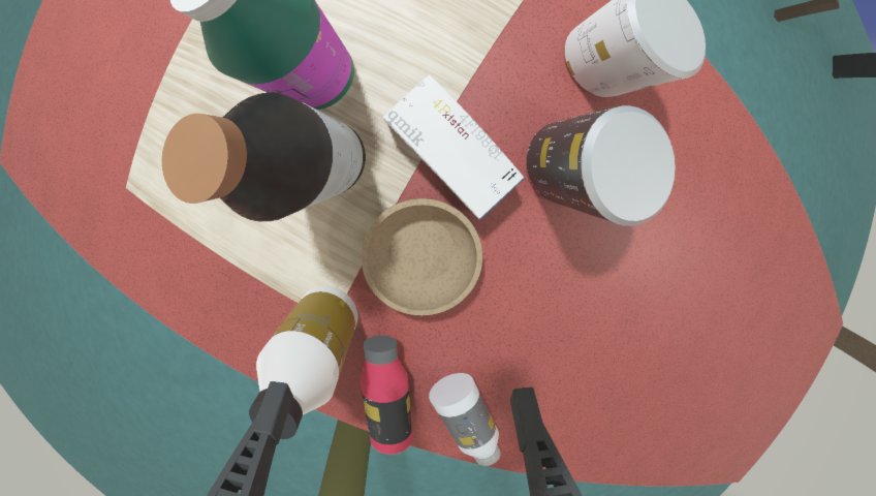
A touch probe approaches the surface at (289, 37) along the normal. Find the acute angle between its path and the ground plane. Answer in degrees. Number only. 28
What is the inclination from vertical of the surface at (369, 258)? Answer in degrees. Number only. 17
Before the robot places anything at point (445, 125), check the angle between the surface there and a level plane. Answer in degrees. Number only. 0
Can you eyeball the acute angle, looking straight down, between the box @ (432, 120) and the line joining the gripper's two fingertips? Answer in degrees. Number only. 46
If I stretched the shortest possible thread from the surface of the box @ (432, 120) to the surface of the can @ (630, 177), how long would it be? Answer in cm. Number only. 1.5
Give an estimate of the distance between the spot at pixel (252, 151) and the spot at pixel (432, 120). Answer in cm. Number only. 14.4
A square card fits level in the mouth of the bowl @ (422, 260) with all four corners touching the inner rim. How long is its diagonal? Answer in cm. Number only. 8.5
